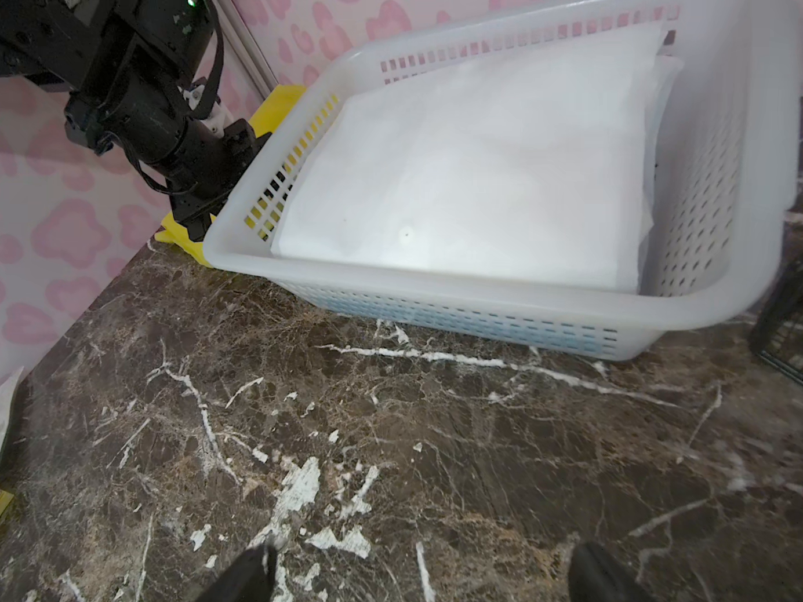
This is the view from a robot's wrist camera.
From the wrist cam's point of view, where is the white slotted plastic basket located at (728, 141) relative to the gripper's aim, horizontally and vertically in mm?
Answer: Shift it 163 mm to the right and 88 mm up.
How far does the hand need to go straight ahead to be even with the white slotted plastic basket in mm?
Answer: Estimated 165 mm.
